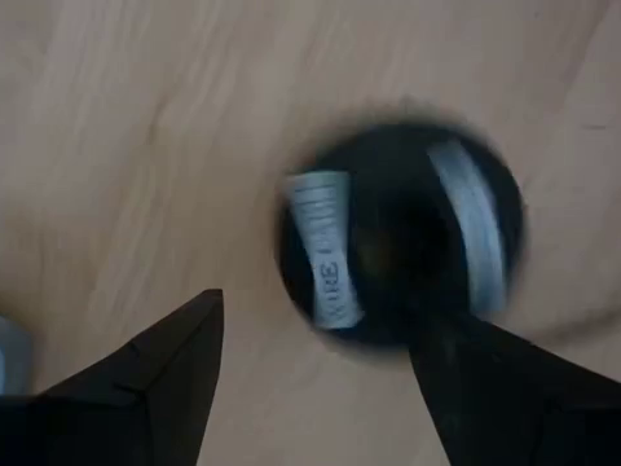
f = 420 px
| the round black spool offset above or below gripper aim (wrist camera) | 0.5 centimetres up |
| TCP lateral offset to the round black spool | 2.4 centimetres right |
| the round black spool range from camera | 11.3 centimetres |
